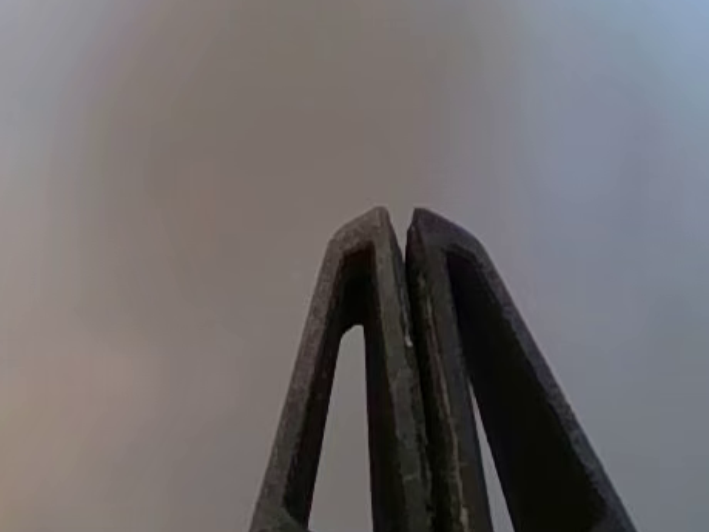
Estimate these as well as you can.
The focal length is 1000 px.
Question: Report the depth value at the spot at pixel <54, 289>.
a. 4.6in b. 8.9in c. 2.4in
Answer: b. 8.9in

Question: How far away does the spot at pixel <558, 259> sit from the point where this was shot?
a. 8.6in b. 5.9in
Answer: a. 8.6in

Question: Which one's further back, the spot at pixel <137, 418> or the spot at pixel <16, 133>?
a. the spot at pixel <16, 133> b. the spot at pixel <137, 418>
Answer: b. the spot at pixel <137, 418>

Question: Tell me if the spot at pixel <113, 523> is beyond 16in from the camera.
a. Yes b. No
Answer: b. No

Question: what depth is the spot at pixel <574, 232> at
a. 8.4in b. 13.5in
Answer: a. 8.4in

